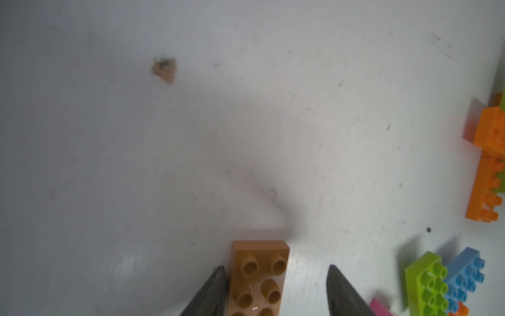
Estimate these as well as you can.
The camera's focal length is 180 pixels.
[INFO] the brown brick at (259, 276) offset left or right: 0.3 centimetres to the left
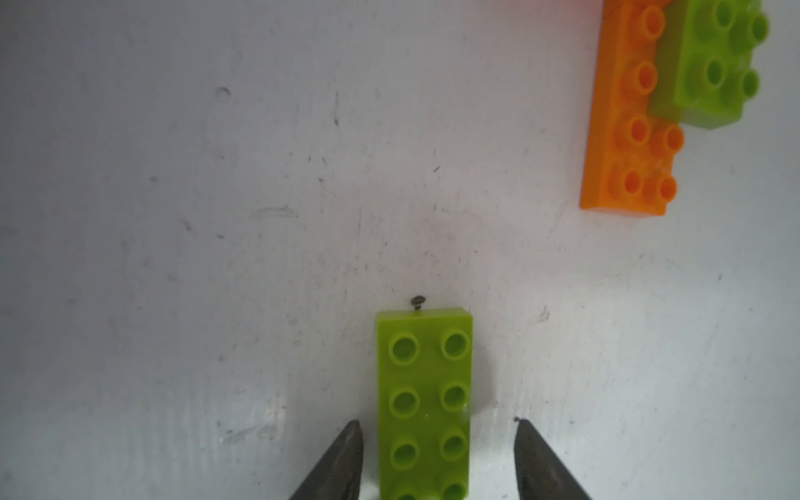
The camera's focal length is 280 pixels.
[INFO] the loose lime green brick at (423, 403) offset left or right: 0.1 centimetres to the right
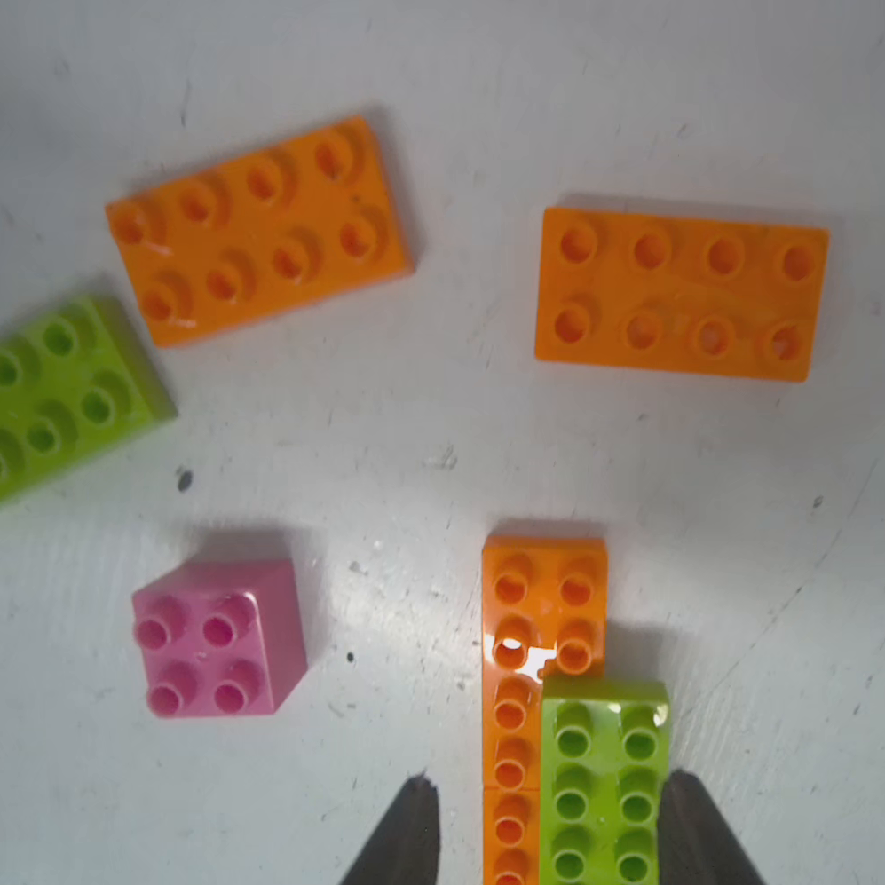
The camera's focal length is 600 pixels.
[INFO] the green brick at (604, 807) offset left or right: 2.4 centimetres to the right
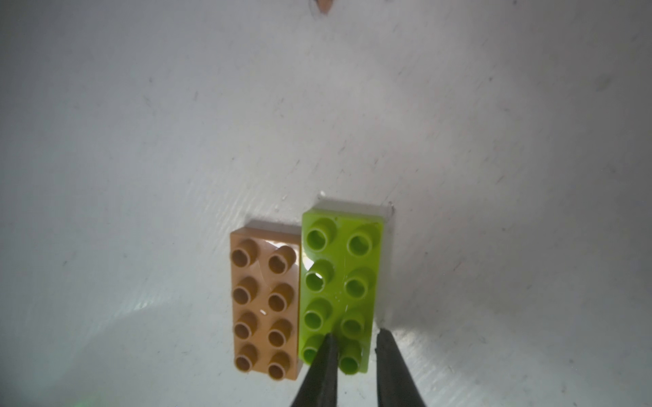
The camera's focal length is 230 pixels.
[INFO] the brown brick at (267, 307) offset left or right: 3.2 centimetres to the left
